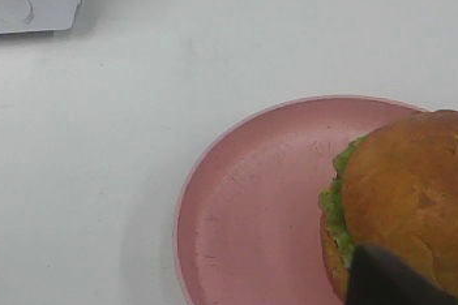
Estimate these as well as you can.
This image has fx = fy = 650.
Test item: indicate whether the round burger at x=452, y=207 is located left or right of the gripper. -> Right!
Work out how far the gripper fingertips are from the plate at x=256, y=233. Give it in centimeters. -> Around 28.2 cm, I'd say.
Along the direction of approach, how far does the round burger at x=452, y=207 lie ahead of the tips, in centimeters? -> 14.7 cm more.
